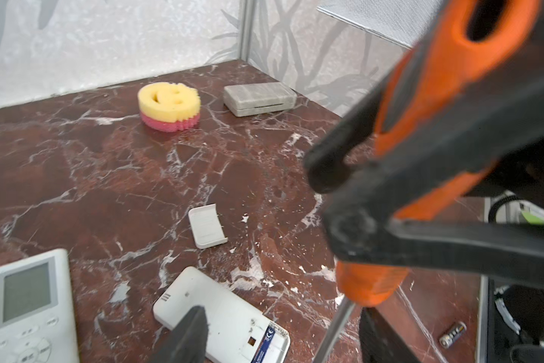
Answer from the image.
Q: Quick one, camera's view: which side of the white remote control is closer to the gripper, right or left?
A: right
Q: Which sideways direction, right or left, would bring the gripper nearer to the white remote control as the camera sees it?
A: left
